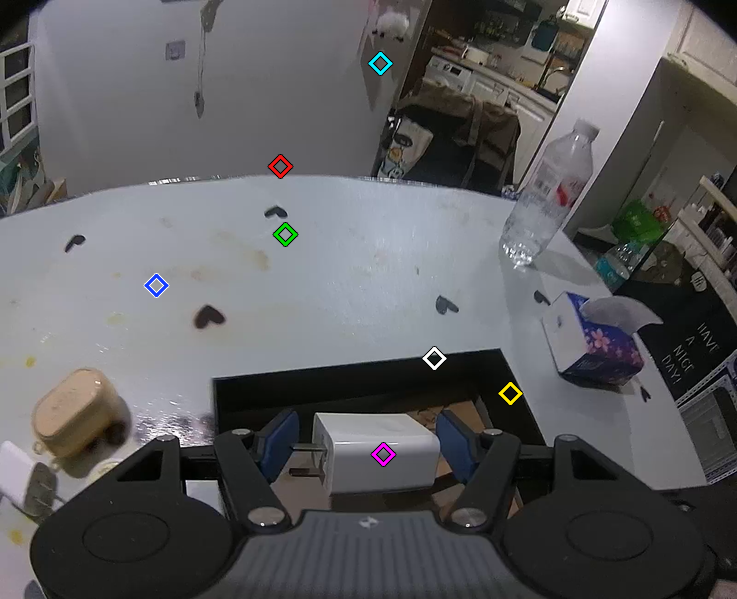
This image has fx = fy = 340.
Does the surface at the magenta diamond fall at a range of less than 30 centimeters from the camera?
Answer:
Yes.
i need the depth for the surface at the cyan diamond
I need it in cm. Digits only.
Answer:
77.0
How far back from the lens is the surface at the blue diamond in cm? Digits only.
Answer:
28.0
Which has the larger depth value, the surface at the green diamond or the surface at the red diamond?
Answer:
surface at the red diamond
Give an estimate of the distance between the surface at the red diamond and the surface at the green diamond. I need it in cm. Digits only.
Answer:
76.1
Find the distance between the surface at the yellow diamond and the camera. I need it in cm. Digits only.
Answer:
22.8
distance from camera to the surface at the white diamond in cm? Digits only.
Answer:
22.2
